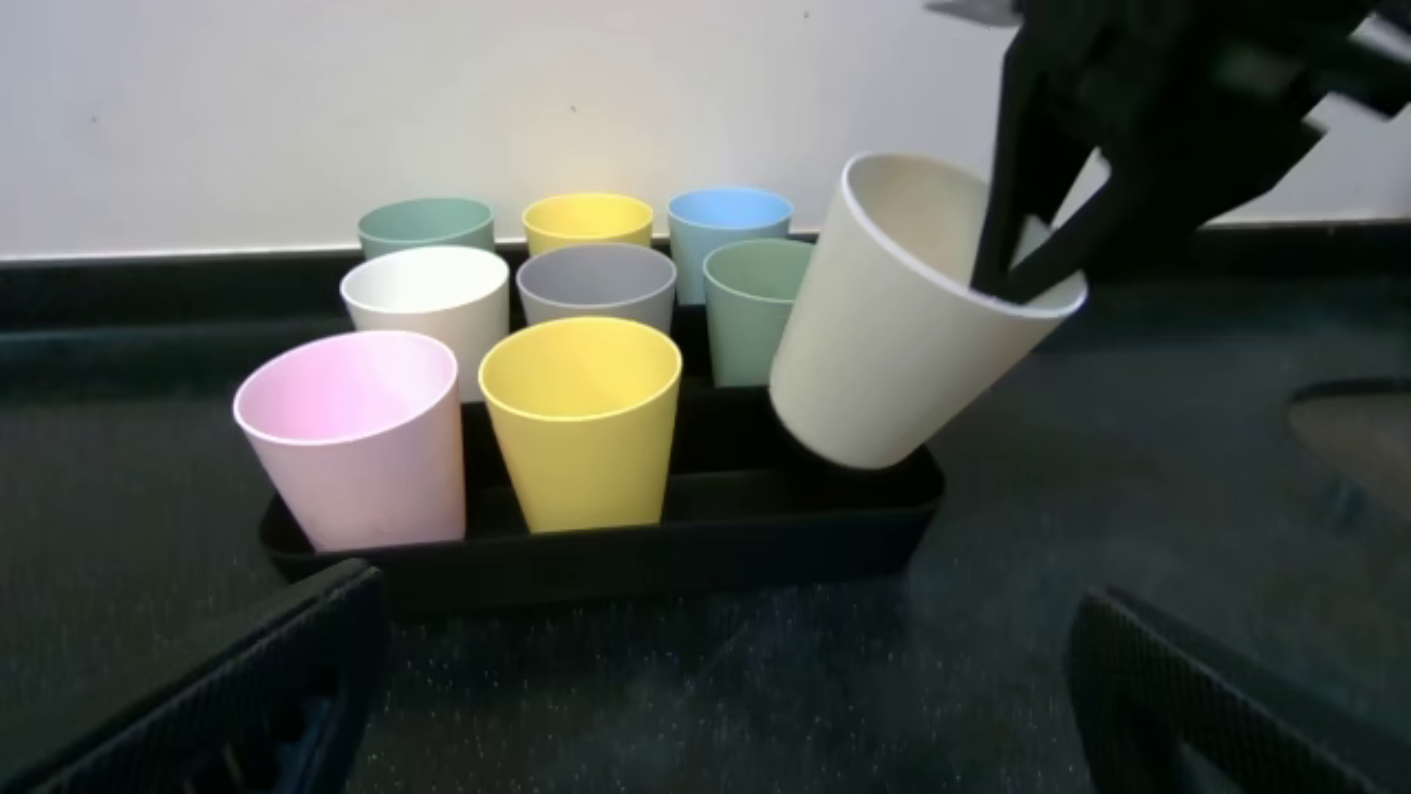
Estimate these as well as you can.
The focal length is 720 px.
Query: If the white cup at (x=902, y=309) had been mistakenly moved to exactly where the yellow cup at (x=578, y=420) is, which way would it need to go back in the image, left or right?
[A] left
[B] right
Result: B
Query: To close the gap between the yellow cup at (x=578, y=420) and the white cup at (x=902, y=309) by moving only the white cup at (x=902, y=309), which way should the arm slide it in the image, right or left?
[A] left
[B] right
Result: A
